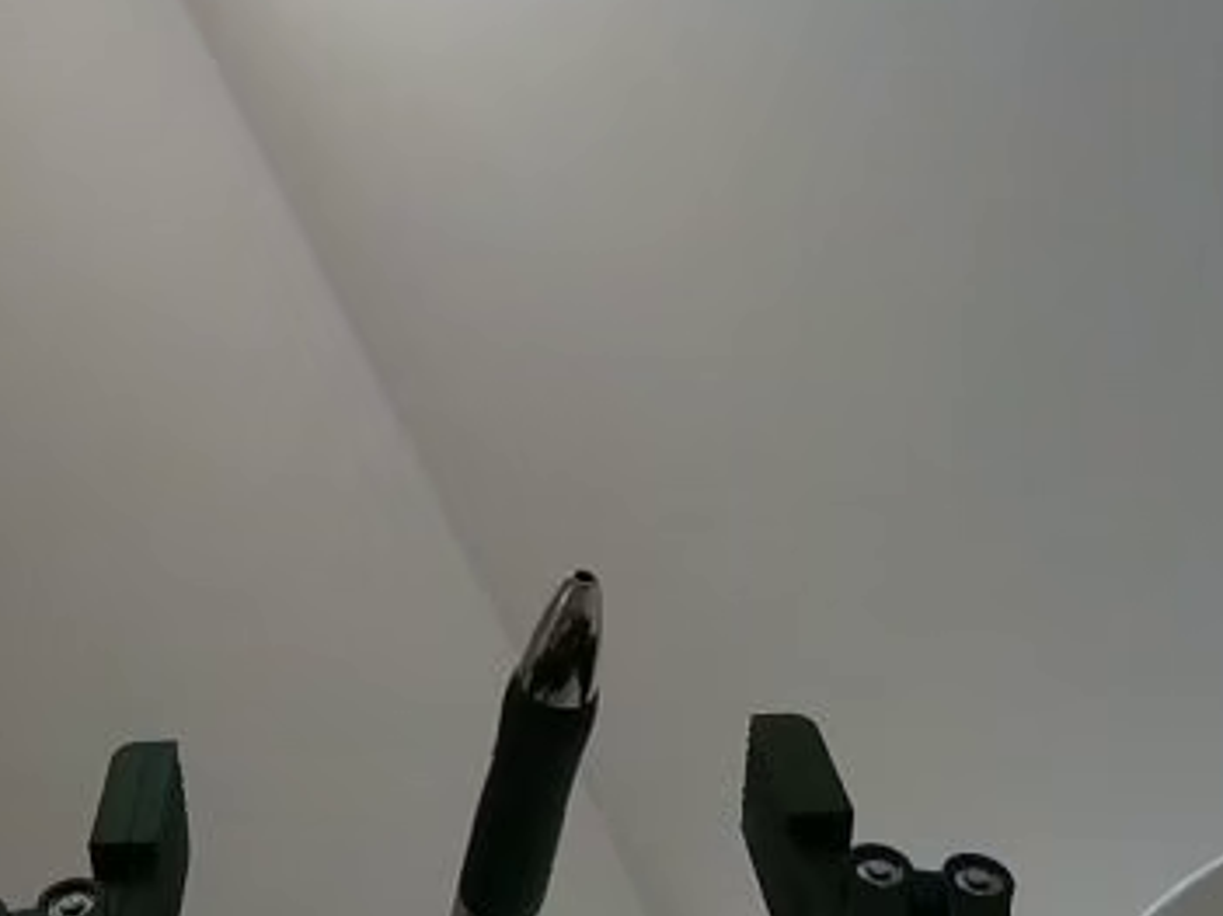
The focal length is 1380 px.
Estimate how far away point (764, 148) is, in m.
0.61
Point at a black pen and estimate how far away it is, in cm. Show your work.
Location: (545, 733)
Opposite edges: (477, 805), (562, 826)
Span in the image = √((562 - 477)² + (826 - 805)²) = 88 px
Actual span ≈ 1.1 cm
Distance from the camera = focal length × actual span / span in the image = 1380 × 1.1 / 88 = 17.3 cm
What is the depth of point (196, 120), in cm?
90.1
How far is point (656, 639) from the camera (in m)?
0.82
